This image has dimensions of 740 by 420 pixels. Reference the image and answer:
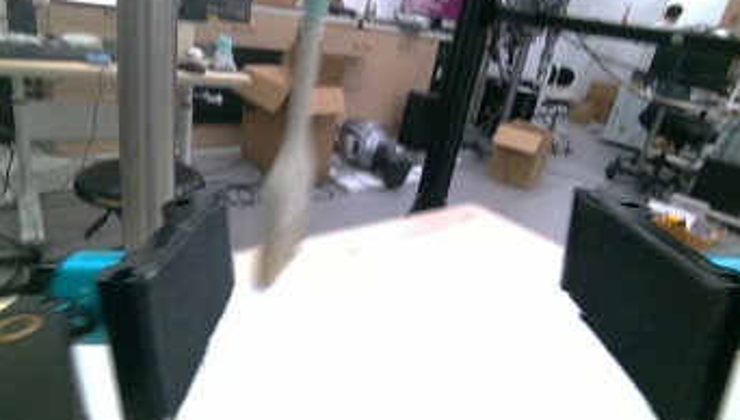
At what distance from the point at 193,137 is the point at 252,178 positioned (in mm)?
492

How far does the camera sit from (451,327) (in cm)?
50.1

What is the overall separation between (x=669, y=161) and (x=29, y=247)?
14.375 ft

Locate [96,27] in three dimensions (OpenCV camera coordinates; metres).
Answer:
(-1.266, -0.845, 2.080)

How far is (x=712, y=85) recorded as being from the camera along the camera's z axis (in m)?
3.250

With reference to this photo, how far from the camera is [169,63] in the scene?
0.156m

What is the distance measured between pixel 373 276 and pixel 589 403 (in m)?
0.254

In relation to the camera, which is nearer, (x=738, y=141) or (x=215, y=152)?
(x=215, y=152)

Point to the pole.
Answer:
[146, 74]

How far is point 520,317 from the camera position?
0.542 metres

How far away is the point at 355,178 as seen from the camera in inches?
108.74

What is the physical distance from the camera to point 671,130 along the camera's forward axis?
3858 mm

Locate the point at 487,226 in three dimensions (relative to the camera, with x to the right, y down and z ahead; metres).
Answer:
(0.190, 0.026, 0.771)

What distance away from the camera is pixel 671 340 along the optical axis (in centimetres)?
7.5

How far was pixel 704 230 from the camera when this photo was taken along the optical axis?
2.662 meters

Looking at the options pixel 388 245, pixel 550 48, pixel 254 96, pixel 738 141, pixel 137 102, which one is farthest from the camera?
pixel 550 48

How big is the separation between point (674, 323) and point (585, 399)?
1.388 ft

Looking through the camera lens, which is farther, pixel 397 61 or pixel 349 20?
pixel 397 61

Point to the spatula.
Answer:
[293, 150]
